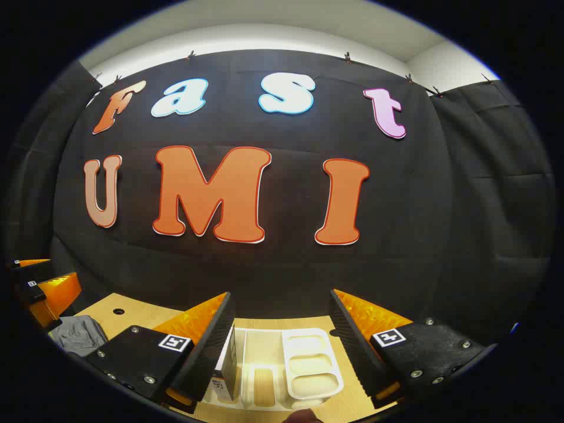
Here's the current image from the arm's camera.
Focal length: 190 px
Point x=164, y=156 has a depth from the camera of 47.4 centimetres.
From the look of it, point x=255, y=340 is 33.3 centimetres from the camera.
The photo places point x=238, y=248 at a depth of 54.3 centimetres.
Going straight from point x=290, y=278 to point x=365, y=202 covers 37.4 centimetres.
